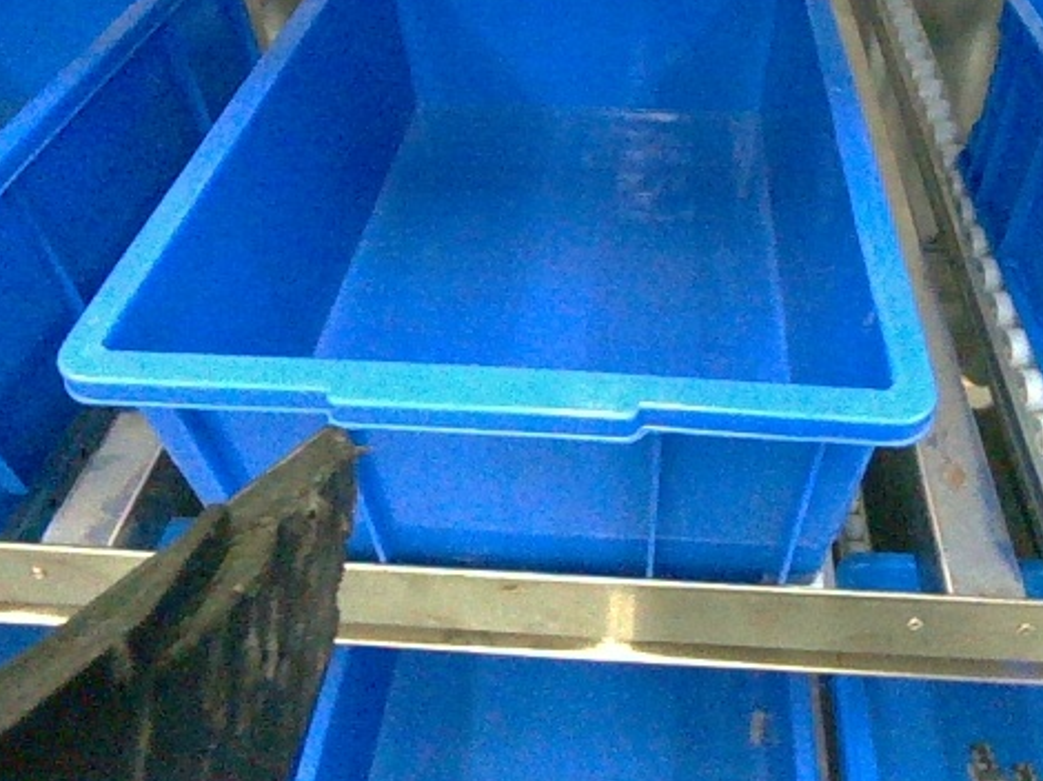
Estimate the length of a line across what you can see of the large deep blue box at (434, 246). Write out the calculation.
True span ≈ 35.8 cm
Endpoints: (136, 240), (904, 256)
Apparent span = √((904 − 136)² + (256 − 240)²) = 768 px
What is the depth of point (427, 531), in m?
0.435
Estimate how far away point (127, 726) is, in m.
0.065
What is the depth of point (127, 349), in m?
0.378
